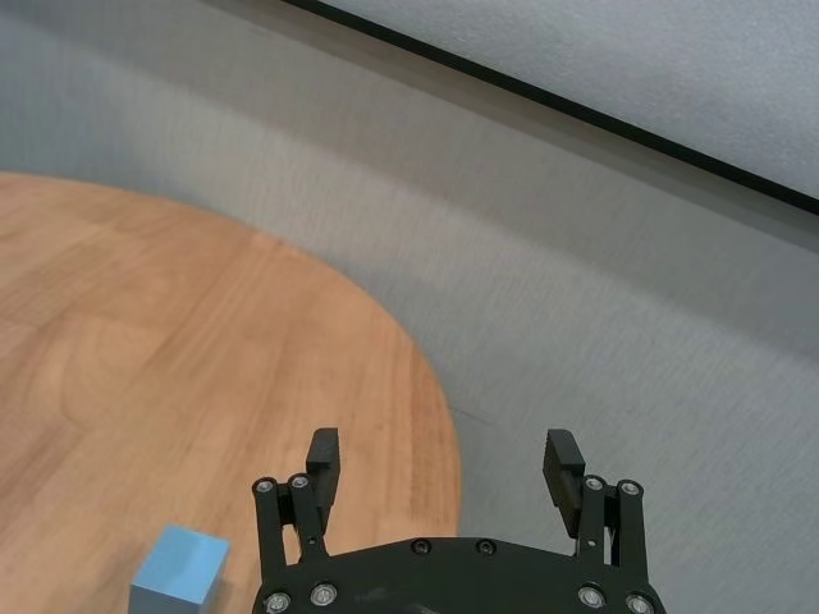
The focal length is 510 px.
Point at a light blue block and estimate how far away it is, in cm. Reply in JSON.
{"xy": [177, 578], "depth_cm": 21.0}
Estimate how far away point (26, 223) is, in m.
0.45
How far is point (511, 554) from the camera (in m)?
0.11
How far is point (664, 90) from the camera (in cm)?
42.4
